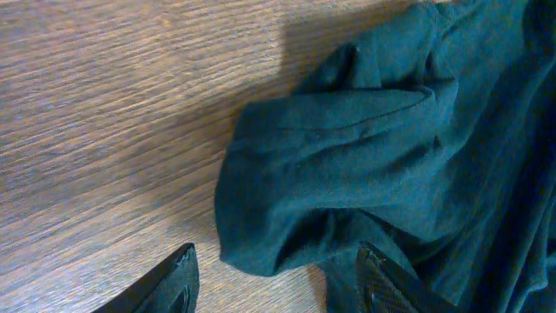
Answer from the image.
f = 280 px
Where do I need to move, side to side and up and down, to be pointing at the fabric at column 396, row 159? -> Move 5.9 centimetres to the right and 1.0 centimetres up.
Would the fabric at column 396, row 159 remain out ahead of the end effector after it moves 3 centimetres forward? Reply YES or NO. -> YES
